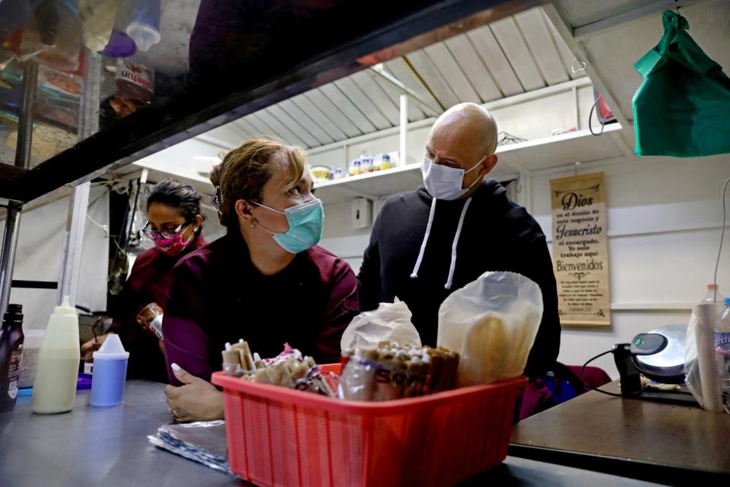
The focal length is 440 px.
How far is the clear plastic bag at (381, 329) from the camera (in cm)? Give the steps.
Edges: (340, 344), (420, 337)
Physical size ≈ 12.1 cm
Size in the image = √((420 − 340)² + (344 − 337)²) = 80 px
Depth = focal length × physical size ÷ size in the image = 440 × 12.1 ÷ 80 = 66.5 cm
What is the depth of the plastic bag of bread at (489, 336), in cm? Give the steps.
Edges: (489, 271), (489, 383)
Physical size ≈ 14.9 cm
Size in the image = 383 − 271 = 112 px
Depth = focal length × physical size ÷ size in the image = 440 × 14.9 ÷ 112 = 58.5 cm
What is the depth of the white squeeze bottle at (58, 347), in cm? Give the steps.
Edges: (66, 295), (51, 413)
Physical size ≈ 25.5 cm
Size in the image = √((66 − 51)² + (413 − 295)²) = 119 px
Depth = focal length × physical size ÷ size in the image = 440 × 25.5 ÷ 119 = 94.3 cm
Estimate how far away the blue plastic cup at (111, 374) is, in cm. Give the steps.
Edges: (112, 333), (107, 407)
Physical size ≈ 17.1 cm
Size in the image = √((112 − 107)² + (407 − 333)²) = 74 px
Depth = focal length × physical size ÷ size in the image = 440 × 17.1 ÷ 74 = 101.7 cm
